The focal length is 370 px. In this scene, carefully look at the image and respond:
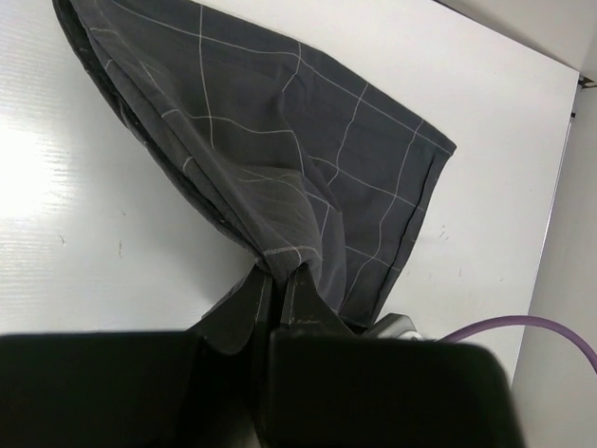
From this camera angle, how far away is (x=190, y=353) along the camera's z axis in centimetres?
4.1

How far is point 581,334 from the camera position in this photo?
70.8 centimetres

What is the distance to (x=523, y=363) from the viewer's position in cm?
76.2

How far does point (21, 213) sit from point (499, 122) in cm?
61.6

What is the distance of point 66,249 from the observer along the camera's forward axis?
0.313 m

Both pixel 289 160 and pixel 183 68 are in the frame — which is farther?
pixel 289 160

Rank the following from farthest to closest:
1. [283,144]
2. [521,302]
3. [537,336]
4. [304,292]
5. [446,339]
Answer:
[537,336] > [521,302] > [446,339] > [283,144] > [304,292]

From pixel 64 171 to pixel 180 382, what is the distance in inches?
12.71

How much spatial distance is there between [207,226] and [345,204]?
16.5 centimetres

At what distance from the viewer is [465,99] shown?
52.2 centimetres

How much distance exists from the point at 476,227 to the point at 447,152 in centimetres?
14.7

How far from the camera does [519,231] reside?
655 mm

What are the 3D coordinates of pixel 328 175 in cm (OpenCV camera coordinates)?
(3.4, -5.5, 42.1)

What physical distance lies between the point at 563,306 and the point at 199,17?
32.05 inches

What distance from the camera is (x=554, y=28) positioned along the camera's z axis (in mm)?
511

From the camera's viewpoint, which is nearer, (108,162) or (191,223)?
(108,162)

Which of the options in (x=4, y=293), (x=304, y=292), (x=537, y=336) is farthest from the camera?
(x=537, y=336)

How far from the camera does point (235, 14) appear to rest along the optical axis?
346mm

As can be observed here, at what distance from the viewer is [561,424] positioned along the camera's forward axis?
0.730m

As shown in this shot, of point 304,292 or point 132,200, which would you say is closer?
point 304,292

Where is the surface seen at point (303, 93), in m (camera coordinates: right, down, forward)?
(0.005, -0.136, 0.390)

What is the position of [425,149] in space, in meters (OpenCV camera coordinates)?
(0.169, -0.099, 0.497)

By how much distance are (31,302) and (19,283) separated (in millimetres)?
19
